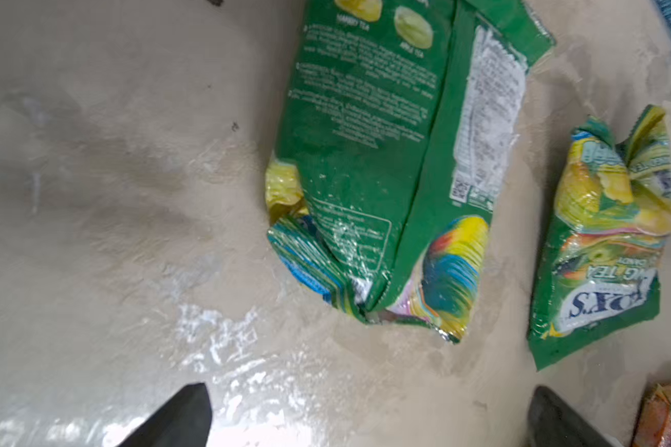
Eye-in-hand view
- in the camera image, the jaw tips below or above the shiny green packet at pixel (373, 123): below
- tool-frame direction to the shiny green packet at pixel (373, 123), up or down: up
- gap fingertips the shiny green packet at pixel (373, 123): 8.7cm
